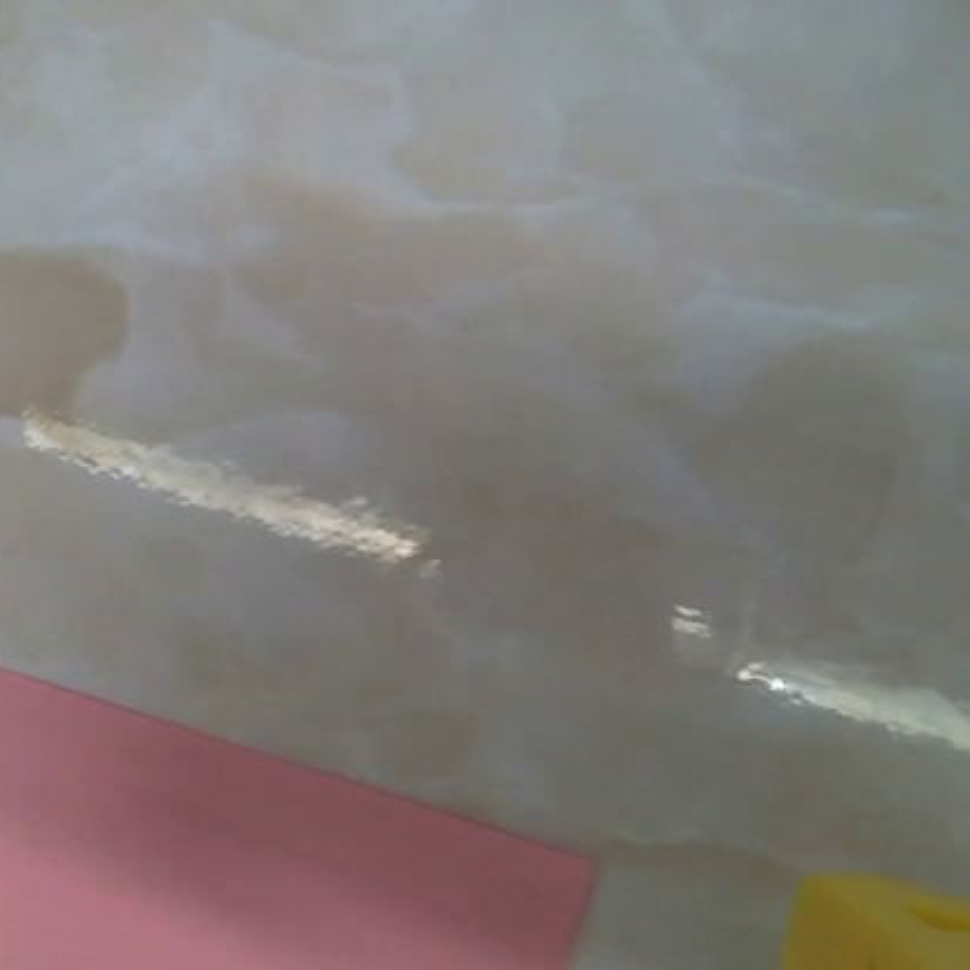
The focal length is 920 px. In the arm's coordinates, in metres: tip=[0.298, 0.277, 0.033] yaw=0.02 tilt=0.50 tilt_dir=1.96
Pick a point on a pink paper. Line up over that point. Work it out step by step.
Pink paper: at (199, 926)
Spot straight below the gripper: (396, 850)
Offset right in the image: about -0.026 m
Offset up in the image: about -0.011 m
Image right, in the arm's axes = (cos(yaw), sin(yaw)) = (cos(0.02), sin(0.02)) = (1.000, 0.020)
Image up, in the arm's axes = (-sin(yaw), cos(yaw)) = (-0.020, 1.000)
Move = offset right * image right + offset up * image up = -0.026 * (1.000, 0.020) + (-0.011) * (-0.020, 1.000) = (-0.026, -0.012) m
Target = tip + move = (0.298, 0.277) + (-0.026, -0.012) = (0.272, 0.265) m
Distance to move = sqrt((-0.026)^2 + (-0.012)^2) = 0.029 m
Lined up already (within 0.02 m)? 0.029 >= 0.02, so no
